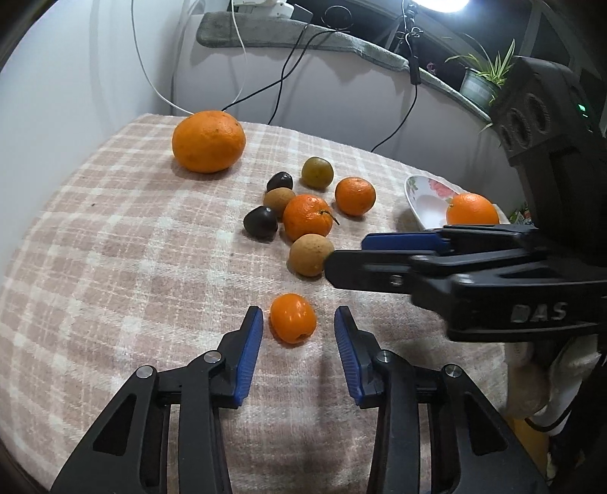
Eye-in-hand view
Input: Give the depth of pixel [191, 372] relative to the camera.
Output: In camera coordinates, pixel [191, 372] has a depth of 2.7 inches.
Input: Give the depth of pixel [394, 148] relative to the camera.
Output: In camera coordinates, pixel [394, 148] has a depth of 19.8 inches.
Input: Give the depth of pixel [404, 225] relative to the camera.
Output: In camera coordinates, pixel [404, 225] has a depth of 9.4 inches.
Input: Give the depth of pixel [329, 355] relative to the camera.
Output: In camera coordinates, pixel [329, 355] has a depth of 5.0 inches.
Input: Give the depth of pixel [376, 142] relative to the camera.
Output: In camera coordinates, pixel [376, 142] has a depth of 19.4 inches.
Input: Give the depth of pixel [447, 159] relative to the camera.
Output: In camera coordinates, pixel [447, 159] has a depth of 20.1 inches.
